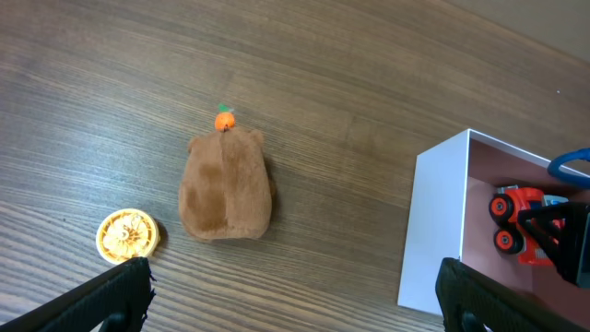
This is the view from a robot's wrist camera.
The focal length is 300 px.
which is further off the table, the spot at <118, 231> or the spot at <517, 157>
The spot at <517, 157>

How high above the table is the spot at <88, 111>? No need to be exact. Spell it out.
Zero centimetres

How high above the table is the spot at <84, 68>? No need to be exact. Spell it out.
Zero centimetres

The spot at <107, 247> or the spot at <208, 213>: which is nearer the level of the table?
The spot at <107, 247>

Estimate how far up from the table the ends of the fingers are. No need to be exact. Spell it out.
Twenty-three centimetres

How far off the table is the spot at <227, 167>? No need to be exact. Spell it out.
Eight centimetres

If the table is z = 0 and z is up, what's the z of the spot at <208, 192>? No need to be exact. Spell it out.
Seven centimetres

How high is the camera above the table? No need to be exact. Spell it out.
Thirty-three centimetres

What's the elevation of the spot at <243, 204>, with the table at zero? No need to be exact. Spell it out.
Seven centimetres

